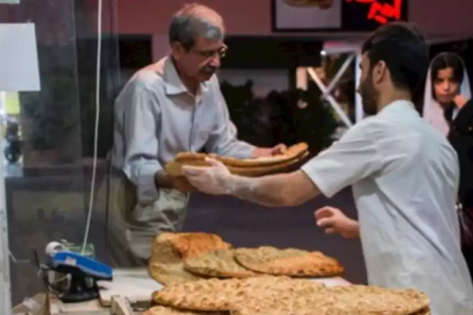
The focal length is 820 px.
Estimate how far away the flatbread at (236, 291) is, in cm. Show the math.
Endpoints: (154, 292), (318, 284)
True size ≈ 30.0 cm
Size in the image = √((318 − 154)² + (292 − 284)²) = 164 px
Depth = focal length × true size ÷ size in the image = 820 × 30.0 ÷ 164 = 150.0 cm
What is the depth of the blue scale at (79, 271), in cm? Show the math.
Endpoints: (48, 268), (112, 268)
True size ≈ 14.9 cm
Size in the image = 112 − 48 = 64 px
Depth = focal length × true size ÷ size in the image = 820 × 14.9 ÷ 64 = 190.9 cm
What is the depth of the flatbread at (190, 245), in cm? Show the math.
Endpoints: (151, 247), (230, 247)
True size ≈ 20.6 cm
Size in the image = 230 − 151 = 79 px
Depth = focal length × true size ÷ size in the image = 820 × 20.6 ÷ 79 = 213.8 cm
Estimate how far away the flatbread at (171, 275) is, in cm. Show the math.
Endpoints: (150, 276), (200, 277)
True size ≈ 12.3 cm
Size in the image = √((200 − 150)² + (277 − 276)²) = 50 px
Depth = focal length × true size ÷ size in the image = 820 × 12.3 ÷ 50 = 201.7 cm
